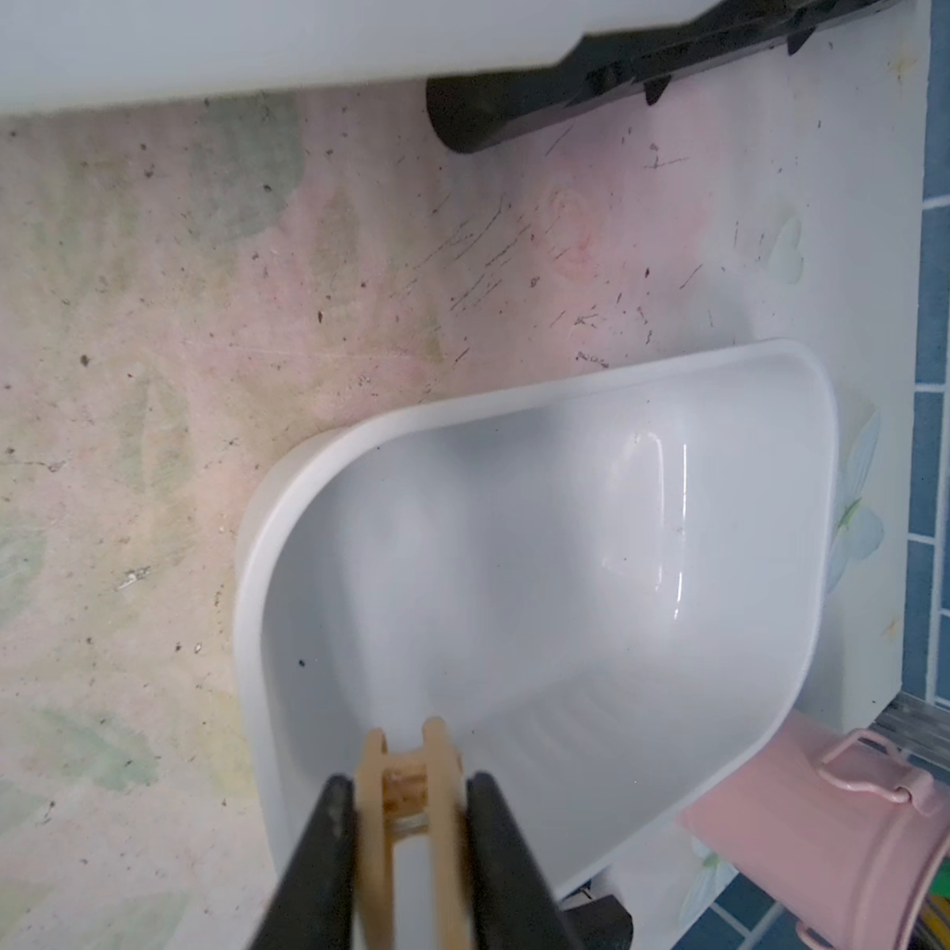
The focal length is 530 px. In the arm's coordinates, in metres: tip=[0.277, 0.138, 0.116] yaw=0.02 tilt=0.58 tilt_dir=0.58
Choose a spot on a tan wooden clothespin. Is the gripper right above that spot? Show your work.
Tan wooden clothespin: pixel (374, 789)
Where the gripper would land: (256, 602)
Offset right in the picture ≈ -0.008 m (measured in the arm's xy plane; from this camera angle, the point appears right of the landing spot)
Offset up in the picture ≈ 0.009 m (measured in the arm's xy plane; from this camera angle, the point appears below the landing spot)
Picture right, in the arm's axes = (cos(yaw), sin(yaw)) = (cos(0.02), sin(0.02)) = (1.000, 0.020)
Picture up, in the arm's axes = (-sin(yaw), cos(yaw)) = (-0.020, 1.000)
Move = offset right × picture right + offset up × picture up = -0.008 × (1.000, 0.020) + 0.009 × (-0.020, 1.000) = (-0.008, 0.009) m
Target = tip + move = (0.277, 0.138) + (-0.008, 0.009) = (0.269, 0.147) m
Length of the move = √((-0.008)² + 0.009²) = 0.012 m
Lined up (within 0.02 m)? 0.012 < 0.02, so yes
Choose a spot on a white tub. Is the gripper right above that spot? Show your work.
White tub: pixel (533, 575)
Where the gripper would land: (256, 602)
Offset right in the picture ≈ 0.119 m
Offset up in the picture ≈ -0.006 m (measured in the arm's xy plane; from this camera angle, the point appears above the landing spot)
Picture right, in the arm's axes = (cos(yaw), sin(yaw)) = (cos(0.02), sin(0.02)) = (1.000, 0.020)
Picture up, in the arm's axes = (-sin(yaw), cos(yaw)) = (-0.020, 1.000)
Move = offset right × picture right + offset up × picture up = 0.119 × (1.000, 0.020) + (-0.006) × (-0.020, 1.000) = (0.119, -0.004) m
Target = tip + move = (0.277, 0.138) + (0.119, -0.004) = (0.396, 0.134) m
Length of the move = √(0.119² + (-0.004)²) = 0.119 m
Lined up (within 0.02 m)? 0.119 ≥ 0.02, so no
